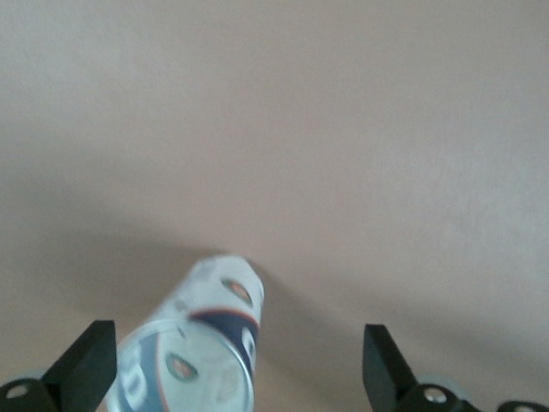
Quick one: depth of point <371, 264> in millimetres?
About 422 mm.

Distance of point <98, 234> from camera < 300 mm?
no

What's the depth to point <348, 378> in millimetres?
It's 430 mm away.

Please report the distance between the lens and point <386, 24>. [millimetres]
Looks like 405 mm.

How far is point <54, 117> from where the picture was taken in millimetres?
Looks like 411 mm.

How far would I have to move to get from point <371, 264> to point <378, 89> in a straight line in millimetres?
About 173 mm apart.

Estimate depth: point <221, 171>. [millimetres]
Depth: 415 mm.

